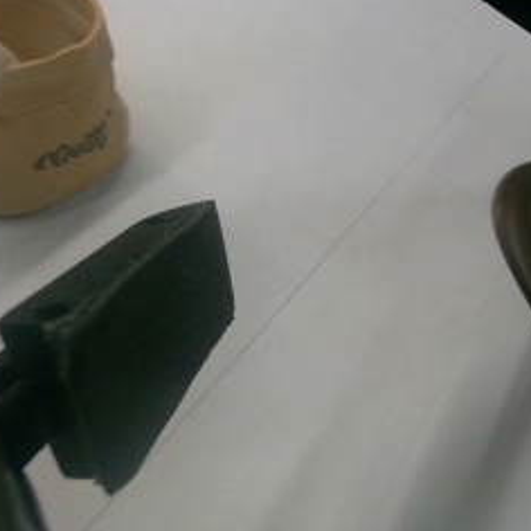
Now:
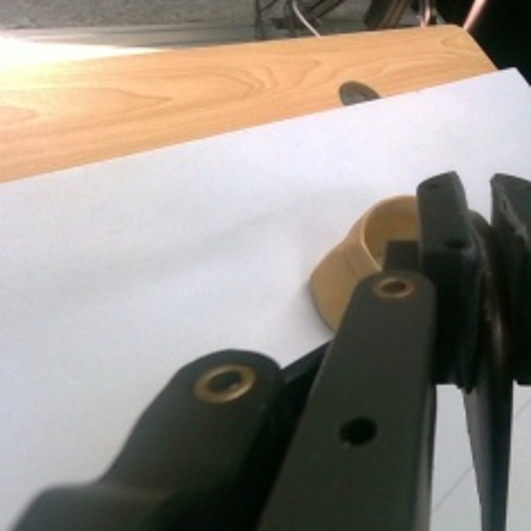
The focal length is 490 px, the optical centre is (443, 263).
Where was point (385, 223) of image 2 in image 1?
out of view
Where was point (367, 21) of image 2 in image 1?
out of view
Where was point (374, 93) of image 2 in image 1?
out of view
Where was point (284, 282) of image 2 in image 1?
out of view
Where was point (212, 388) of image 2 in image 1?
on the gripper
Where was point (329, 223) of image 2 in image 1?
out of view
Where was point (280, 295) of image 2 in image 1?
out of view
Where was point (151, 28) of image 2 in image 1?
out of view
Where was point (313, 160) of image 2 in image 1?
out of view
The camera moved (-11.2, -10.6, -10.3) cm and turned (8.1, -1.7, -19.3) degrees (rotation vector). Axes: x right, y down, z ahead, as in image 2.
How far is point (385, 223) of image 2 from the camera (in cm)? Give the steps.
In image 1: out of view, so can't triangulate
Depth by eye ≈ 31.4 cm
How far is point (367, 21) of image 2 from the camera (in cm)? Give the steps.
In image 1: out of view, so can't triangulate
Depth by eye ≈ 137.0 cm
